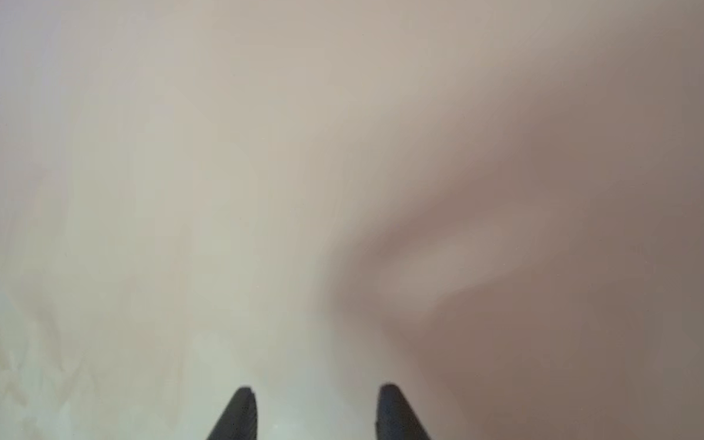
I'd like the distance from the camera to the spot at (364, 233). approximately 125 mm
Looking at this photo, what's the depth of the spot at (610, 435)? approximately 95 mm
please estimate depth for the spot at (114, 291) approximately 185 mm
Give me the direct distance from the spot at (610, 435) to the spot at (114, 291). approximately 194 mm
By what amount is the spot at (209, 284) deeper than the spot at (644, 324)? approximately 62 mm
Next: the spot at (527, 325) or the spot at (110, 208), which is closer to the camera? the spot at (527, 325)
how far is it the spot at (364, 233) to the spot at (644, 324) approximately 69 mm
